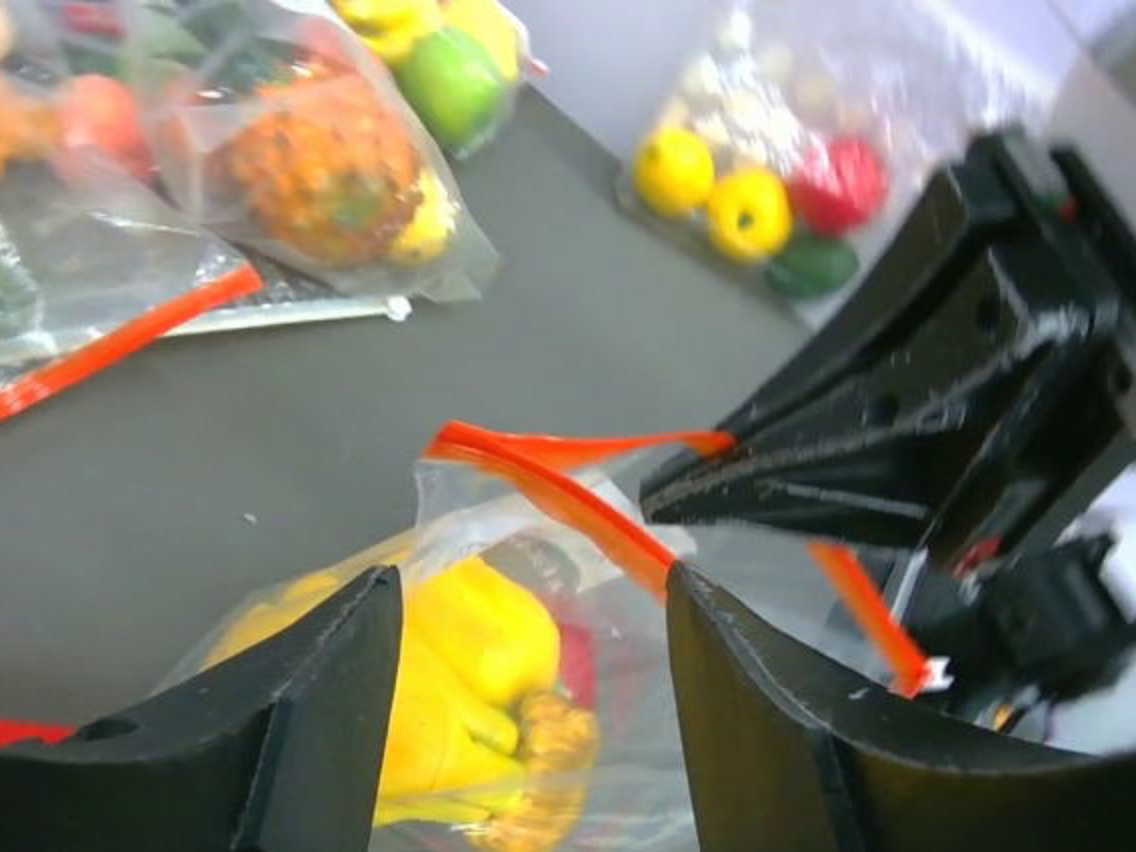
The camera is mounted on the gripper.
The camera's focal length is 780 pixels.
1. How broad is the yellow fruit at (673,171)?
2.7 in wide.
2. depth of the yellow fruit at (673,171)
It's about 26.0 in away.
